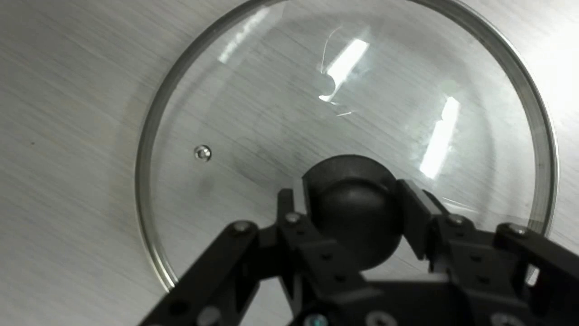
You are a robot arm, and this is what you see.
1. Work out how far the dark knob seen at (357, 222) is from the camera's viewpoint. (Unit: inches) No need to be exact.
The range from the camera to the dark knob seen at (357, 222) is 6 inches.
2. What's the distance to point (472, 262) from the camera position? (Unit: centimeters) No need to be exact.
Seen from the camera, point (472, 262) lies at a depth of 10 centimeters.
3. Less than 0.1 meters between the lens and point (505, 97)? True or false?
false
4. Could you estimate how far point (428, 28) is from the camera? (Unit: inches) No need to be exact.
Along the camera's viewing axis, point (428, 28) is 8 inches out.
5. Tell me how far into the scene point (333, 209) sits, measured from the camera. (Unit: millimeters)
Along the camera's viewing axis, point (333, 209) is 153 millimeters out.
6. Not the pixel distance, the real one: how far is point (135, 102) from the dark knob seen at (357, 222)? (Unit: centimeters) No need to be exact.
The Euclidean distance from point (135, 102) to the dark knob seen at (357, 222) measures 17 centimeters.
